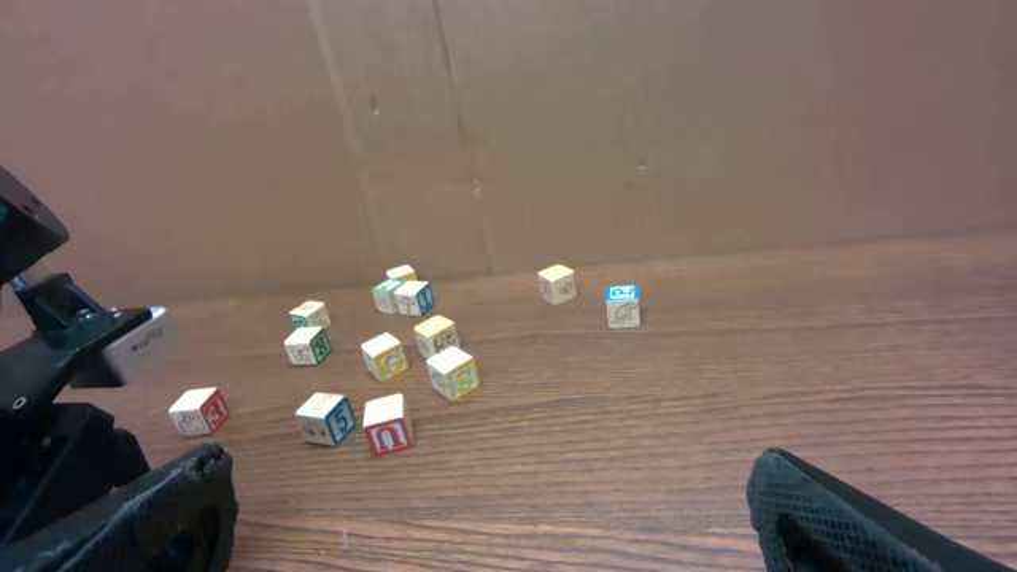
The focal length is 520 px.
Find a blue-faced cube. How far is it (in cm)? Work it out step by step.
Position in the image: (623, 294)
Opposite edges: (622, 285), (622, 328)
Apparent size = 328 − 285 = 43 px
Physical size ≈ 4.0 cm
Depth = focal length × physical size ÷ apparent size = 520 × 4.0 ÷ 43 = 48.4 cm
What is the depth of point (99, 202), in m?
0.749
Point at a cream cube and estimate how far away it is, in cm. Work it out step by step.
Position in the image: (453, 372)
Opposite edges: (441, 351), (464, 393)
Apparent size = √((464 − 441)² + (393 − 351)²) = 48 px
Physical size ≈ 4.0 cm
Depth = focal length × physical size ÷ apparent size = 520 × 4.0 ÷ 48 = 43.3 cm
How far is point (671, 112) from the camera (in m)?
0.539
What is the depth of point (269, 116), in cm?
62.7
